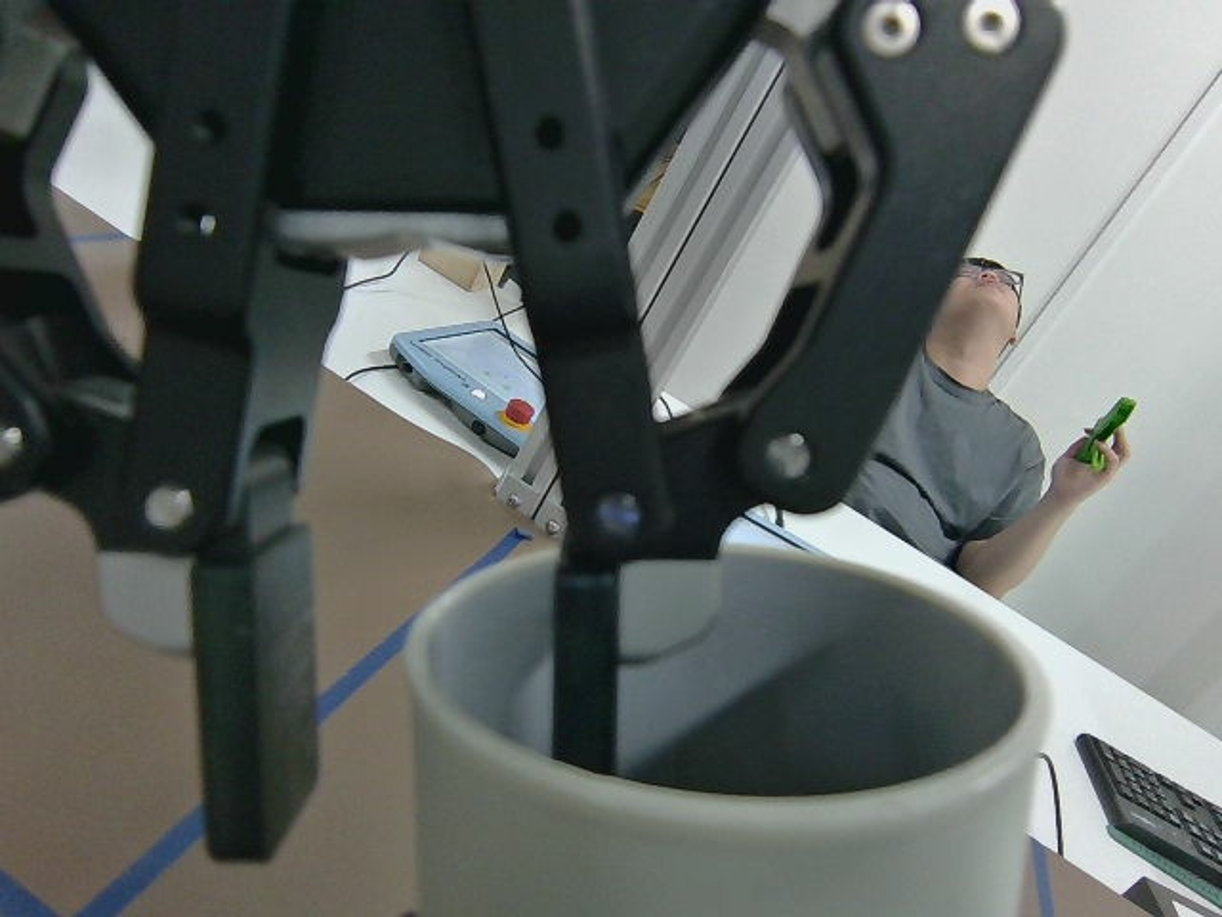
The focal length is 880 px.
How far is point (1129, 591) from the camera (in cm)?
236.6
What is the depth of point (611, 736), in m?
0.115
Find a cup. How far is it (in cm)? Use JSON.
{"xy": [829, 749], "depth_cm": 15.3}
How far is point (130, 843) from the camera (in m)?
0.315
